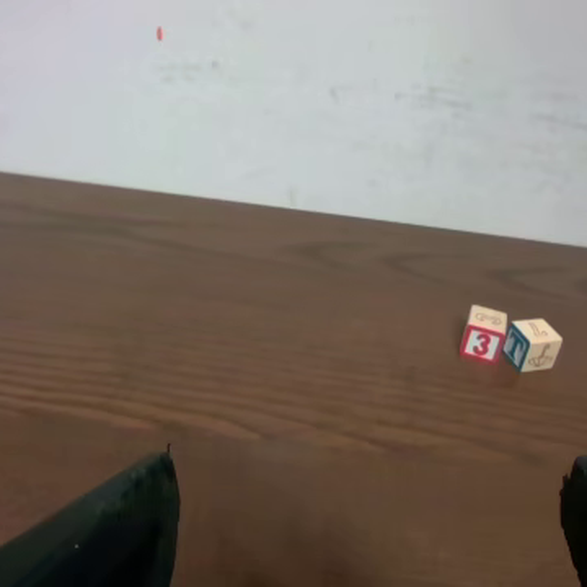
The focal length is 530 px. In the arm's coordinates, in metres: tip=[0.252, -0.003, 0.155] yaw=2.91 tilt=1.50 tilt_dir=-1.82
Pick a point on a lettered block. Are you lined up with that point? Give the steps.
Lettered block: at (534, 339)
Where the gripper would land, going straight down: below the picture
Error right in the picture ≈ 0.143 m
Error up in the picture ≈ 0.258 m
Picture right, in the arm's axes = (cos(yaw), sin(yaw)) = (cos(2.91), sin(2.91)) = (-0.973, 0.230)
Picture up, in the arm's axes = (-sin(yaw), cos(yaw)) = (-0.230, -0.973)
Move = error right × picture right + error up × picture up = 0.143 × (-0.973, 0.230) + 0.258 × (-0.230, -0.973) = (-0.198, -0.218) m
New position = tip + move = (0.252, -0.003) + (-0.198, -0.218) = (0.054, -0.221) m
Length of the move = √((-0.198)² + (-0.218)²) = 0.294 m
Lined up (within 0.02 m)? 0.294 ≥ 0.02, so no
